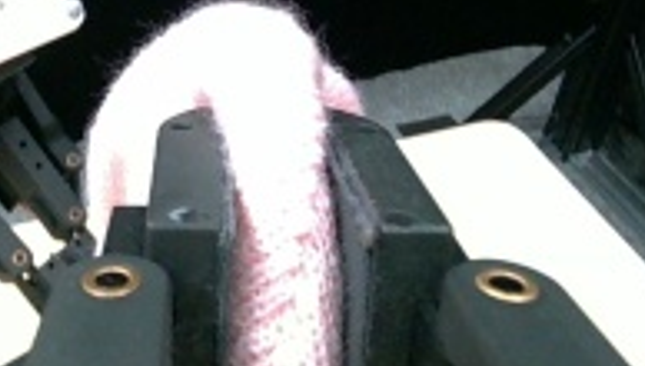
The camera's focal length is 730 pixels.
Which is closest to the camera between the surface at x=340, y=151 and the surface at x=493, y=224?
the surface at x=340, y=151
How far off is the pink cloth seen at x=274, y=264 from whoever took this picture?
Roughly 8.4 cm.
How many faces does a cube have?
A cube has six faces.
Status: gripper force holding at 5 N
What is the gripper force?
5 N
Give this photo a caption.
A robot gripper holds a fuzzy pale pink knitted item between its black jaws.
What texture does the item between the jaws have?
It has a fuzzy, knitted texture.
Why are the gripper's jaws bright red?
They aren't red; the gripper's jaws are black or dark grey.
